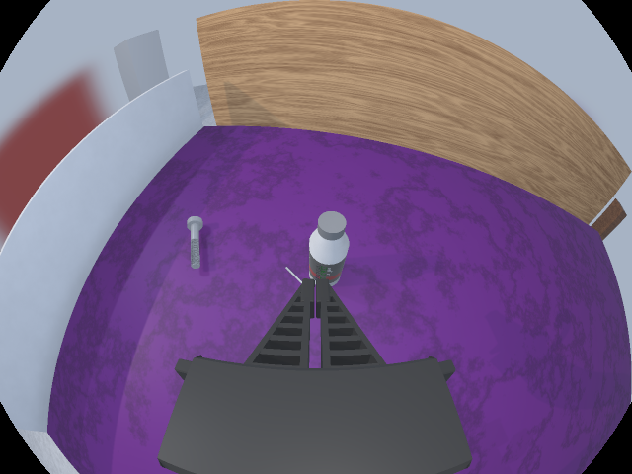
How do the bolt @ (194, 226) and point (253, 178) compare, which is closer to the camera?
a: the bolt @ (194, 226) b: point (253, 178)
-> a
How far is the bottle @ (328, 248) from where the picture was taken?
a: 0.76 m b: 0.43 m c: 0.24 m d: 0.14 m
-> c
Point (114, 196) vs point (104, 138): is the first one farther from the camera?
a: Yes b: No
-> a
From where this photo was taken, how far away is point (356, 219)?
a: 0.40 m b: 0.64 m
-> a
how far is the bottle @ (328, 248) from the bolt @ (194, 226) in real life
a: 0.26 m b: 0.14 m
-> a
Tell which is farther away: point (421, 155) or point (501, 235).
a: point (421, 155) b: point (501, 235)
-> a
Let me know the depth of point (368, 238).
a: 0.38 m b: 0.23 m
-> a
